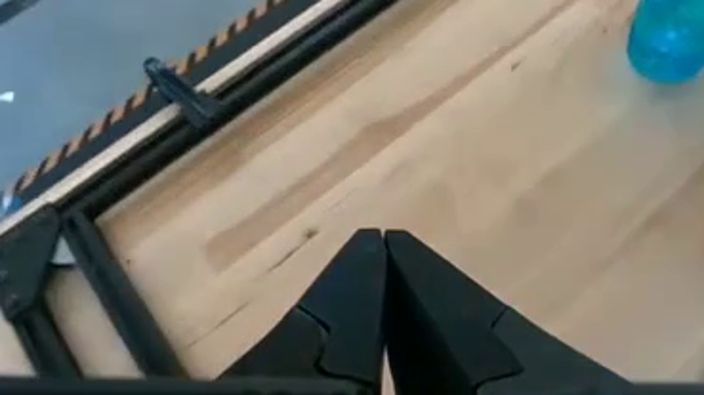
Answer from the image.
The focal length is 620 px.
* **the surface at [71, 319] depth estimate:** 40.9 centimeters
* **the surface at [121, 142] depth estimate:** 45.4 centimeters
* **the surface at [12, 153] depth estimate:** 151.7 centimeters
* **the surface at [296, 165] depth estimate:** 44.6 centimeters
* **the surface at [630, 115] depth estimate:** 43.4 centimeters
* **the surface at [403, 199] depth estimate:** 42.8 centimeters
